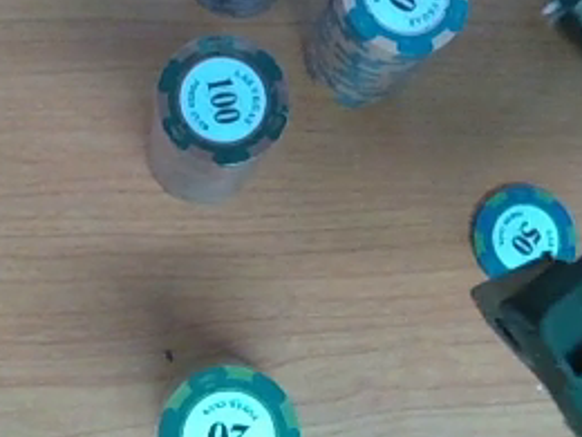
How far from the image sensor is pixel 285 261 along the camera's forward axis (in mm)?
323

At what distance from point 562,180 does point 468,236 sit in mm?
44

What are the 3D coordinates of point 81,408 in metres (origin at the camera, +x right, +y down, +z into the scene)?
(-0.073, 0.066, 0.305)

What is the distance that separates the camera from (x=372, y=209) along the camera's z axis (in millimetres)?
331

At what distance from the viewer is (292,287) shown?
0.322 metres

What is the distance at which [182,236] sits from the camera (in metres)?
0.317

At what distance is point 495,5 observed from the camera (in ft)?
1.144

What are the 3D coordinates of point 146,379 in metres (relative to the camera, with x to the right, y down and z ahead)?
(-0.051, 0.057, 0.309)

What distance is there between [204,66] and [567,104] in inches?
6.38

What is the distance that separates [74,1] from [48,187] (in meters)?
0.071

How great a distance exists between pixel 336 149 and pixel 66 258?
4.24 inches

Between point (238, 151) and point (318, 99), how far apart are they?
0.278ft

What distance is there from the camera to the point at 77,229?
0.311m

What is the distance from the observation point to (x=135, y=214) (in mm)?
315

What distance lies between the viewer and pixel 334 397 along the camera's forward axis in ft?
1.052

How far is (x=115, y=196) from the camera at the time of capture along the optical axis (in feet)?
1.031

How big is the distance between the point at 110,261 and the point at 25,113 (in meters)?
0.063

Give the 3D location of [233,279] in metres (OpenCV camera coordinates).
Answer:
(-0.021, 0.022, 0.319)
